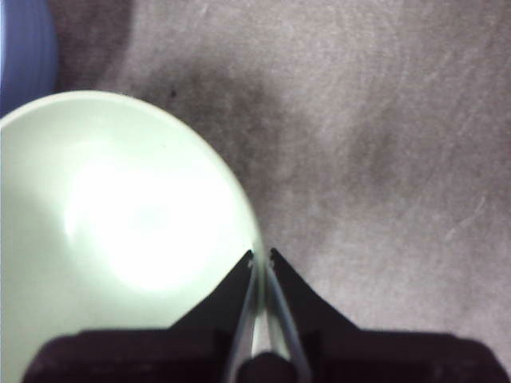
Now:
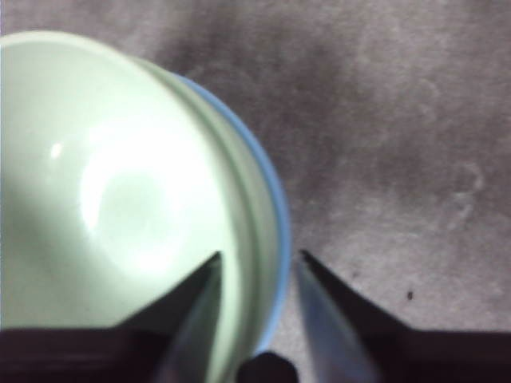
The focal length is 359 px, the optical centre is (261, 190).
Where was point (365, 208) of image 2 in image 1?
[135, 27]
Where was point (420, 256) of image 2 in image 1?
[179, 58]
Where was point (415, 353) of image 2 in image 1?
on the gripper
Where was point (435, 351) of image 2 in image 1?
on the gripper
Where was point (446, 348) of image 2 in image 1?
on the gripper
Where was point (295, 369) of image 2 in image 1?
on the gripper
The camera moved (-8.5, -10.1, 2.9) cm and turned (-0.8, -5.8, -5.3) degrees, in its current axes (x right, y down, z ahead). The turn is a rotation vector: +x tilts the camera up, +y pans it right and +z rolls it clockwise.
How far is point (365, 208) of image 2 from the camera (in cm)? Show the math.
Same point in image 1: (135, 27)
Lens distortion: small
Without the rotation = (135, 27) rotated by (0.8, 5.8, 5.3) degrees = (189, 16)
Parallax in y = 16 - 208 = -192 px
Pixels from centre = 16 - 190 = -174 px
Depth = (focal length * move down - pixels from centre * move ahead) / parallax = (359 * (-10.1) - (-174) * 2.9) / (-192) = (-3625.9 - (-504.6)) / (-192) = -3121.3 / (-192) = 16.3 cm
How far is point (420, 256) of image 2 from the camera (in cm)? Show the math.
Same point in image 1: (179, 58)
Lens distortion: small
Without the rotation = (179, 58) rotated by (0.8, 5.8, 5.3) degrees = (229, 49)
Parallax in y = 49 - 256 = -207 px
Pixels from centre = 49 - 190 = -141 px
Depth = (focal length * move down - pixels from centre * move ahead) / parallax = (359 * (-10.1) - (-141) * 2.9) / (-207) = (-3625.9 - (-408.9)) / (-207) = -3217 / (-207) = 15.5 cm
